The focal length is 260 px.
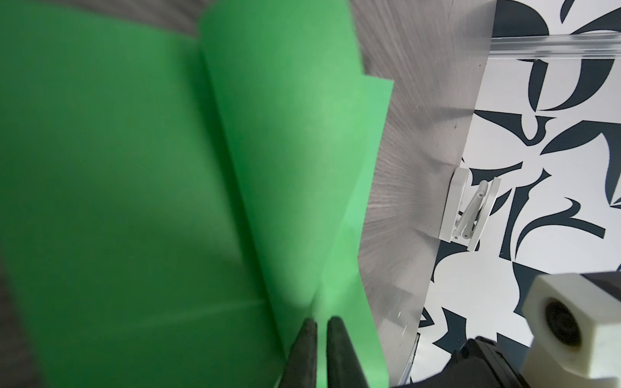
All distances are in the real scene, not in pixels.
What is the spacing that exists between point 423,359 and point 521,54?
30.31 inches

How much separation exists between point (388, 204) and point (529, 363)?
11.3cm

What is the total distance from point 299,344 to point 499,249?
2.324ft

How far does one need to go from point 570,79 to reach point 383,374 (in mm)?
769

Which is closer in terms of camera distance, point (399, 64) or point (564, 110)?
point (399, 64)

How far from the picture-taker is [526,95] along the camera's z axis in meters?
0.590

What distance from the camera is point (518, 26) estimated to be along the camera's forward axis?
54.7 centimetres

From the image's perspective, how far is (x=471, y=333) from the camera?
2.071ft

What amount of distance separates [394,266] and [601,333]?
0.126 metres

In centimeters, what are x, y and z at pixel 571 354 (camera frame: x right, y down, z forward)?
(11.5, 6.6, 10.9)

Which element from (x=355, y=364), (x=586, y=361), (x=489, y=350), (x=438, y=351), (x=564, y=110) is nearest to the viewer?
(x=355, y=364)

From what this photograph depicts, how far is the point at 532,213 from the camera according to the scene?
1.888ft

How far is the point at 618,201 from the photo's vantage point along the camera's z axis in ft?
1.647

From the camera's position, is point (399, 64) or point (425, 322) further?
point (425, 322)

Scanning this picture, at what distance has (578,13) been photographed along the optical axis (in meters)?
0.476

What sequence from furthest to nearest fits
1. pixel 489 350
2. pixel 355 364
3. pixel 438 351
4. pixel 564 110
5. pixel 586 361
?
1. pixel 438 351
2. pixel 564 110
3. pixel 489 350
4. pixel 586 361
5. pixel 355 364

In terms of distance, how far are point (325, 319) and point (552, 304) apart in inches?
4.40

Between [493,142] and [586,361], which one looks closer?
[586,361]

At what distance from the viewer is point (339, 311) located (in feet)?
0.361

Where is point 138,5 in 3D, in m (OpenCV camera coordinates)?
(-0.023, -0.023, 0.034)

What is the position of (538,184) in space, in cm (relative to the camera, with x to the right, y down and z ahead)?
(53.0, -2.0, 57.2)

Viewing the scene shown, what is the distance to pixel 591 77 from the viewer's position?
531mm

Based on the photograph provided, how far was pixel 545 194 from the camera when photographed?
0.565 meters
